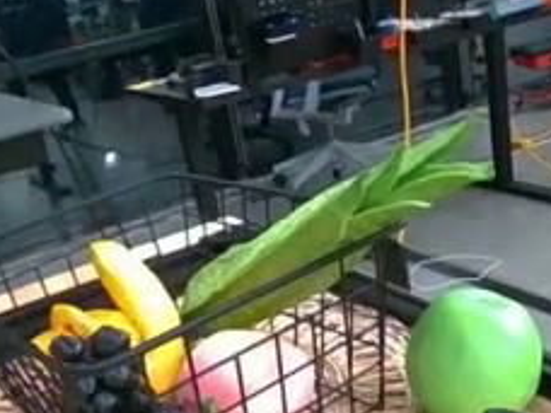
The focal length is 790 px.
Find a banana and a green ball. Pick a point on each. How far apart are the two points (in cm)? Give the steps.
Banana: at (129, 307), depth: about 54.2 cm
Green ball: at (474, 356), depth: about 44.5 cm
Difference in the image plane: about 21.5 cm
Depth difference = 54.2 - 44.5 = 9.7 cm
Distance = sqrt(difference in the image plane^2 + depth difference^2) = sqrt(21.5^2 + 9.7^2) = 23.6 cm
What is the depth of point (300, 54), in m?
2.372
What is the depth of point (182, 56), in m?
3.664
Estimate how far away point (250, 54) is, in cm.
234.2
